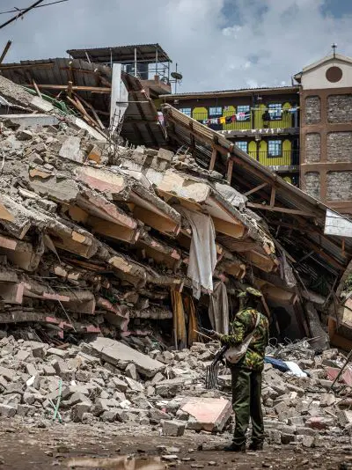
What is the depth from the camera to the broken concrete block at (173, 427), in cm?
1002.3
